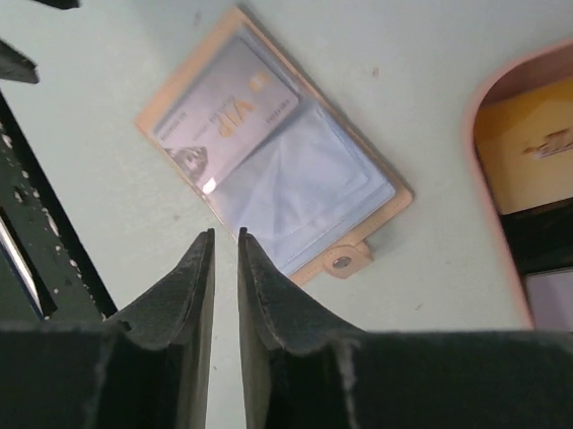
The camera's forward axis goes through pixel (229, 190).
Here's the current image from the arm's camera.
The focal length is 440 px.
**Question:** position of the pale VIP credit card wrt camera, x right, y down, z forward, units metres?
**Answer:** 0.006, -0.055, 0.270

